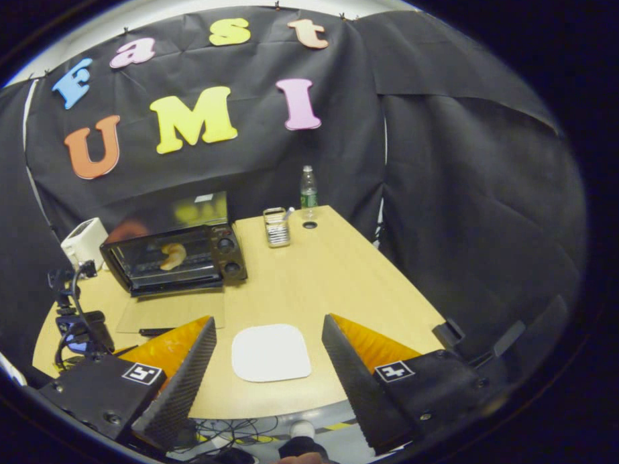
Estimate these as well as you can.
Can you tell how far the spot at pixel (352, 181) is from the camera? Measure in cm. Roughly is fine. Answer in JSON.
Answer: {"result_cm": 106}
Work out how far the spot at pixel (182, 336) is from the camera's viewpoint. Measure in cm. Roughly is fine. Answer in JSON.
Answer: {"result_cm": 10}
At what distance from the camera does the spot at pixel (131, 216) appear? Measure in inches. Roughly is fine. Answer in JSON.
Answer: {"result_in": 19}
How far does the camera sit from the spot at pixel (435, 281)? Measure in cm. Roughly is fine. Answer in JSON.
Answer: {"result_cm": 89}
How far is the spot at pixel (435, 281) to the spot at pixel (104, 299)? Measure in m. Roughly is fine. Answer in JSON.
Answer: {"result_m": 1.32}
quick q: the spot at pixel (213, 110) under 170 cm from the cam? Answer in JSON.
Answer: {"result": true}
